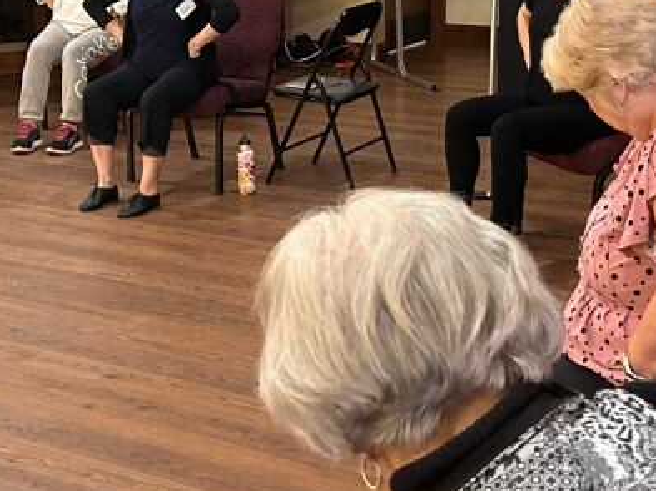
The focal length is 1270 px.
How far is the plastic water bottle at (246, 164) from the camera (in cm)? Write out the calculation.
Endpoints: (245, 134), (246, 196)
Real size ≈ 25.5 cm
Apparent size = sqrt((246 - 245)^2 + (196 - 134)^2) = 62 px
Depth = focal length * real size / apparent size = 1270 * 25.5 / 62 = 522.3 cm
